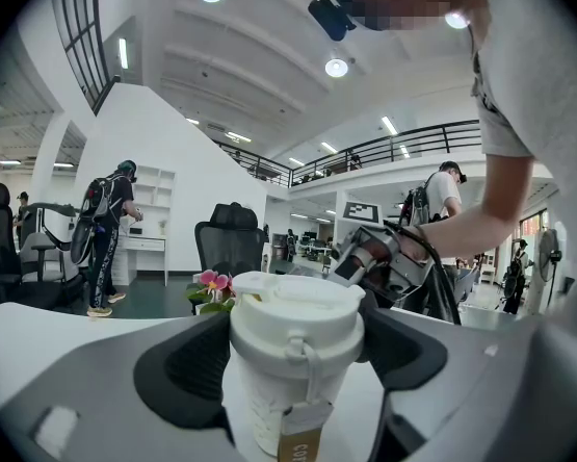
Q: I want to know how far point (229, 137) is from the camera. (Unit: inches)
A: 269.2in
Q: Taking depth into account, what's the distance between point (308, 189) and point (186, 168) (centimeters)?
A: 378.5cm
